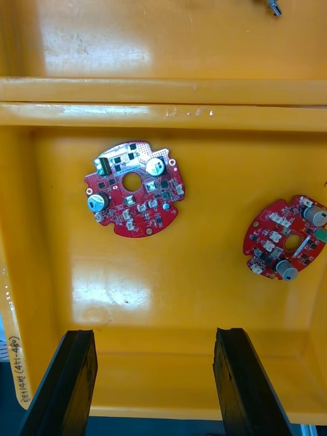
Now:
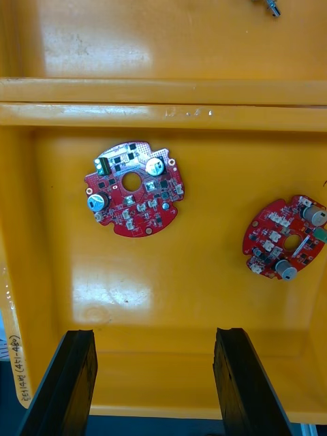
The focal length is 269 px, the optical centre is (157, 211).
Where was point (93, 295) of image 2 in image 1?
[93, 295]
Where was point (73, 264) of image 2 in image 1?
[73, 265]
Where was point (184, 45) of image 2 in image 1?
[185, 45]
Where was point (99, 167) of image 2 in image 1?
[99, 167]
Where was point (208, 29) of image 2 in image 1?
[208, 29]
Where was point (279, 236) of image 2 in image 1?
[280, 237]
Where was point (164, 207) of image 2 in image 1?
[164, 207]
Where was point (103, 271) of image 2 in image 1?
[103, 271]
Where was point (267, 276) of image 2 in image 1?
[267, 276]
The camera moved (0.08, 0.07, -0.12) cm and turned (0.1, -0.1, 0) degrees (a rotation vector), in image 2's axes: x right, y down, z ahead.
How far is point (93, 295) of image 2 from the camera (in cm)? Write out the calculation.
Match in image 1: (93, 295)
Lens distortion: small
With the camera's turn undone = (93, 295) rotated by (-0.1, 0.1, 0) degrees = (93, 295)
Shift in x = 93 - 93 = 0 px, too small to triangulate
Estimated depth ≈ 30.8 cm
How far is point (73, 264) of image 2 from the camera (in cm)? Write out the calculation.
Match in image 1: (73, 265)
Lens distortion: small
With the camera's turn undone = (73, 265) rotated by (-0.1, 0.1, 0) degrees = (73, 265)
Shift in y = 265 - 264 = 1 px, too small to triangulate
Estimated depth ≈ 29.6 cm
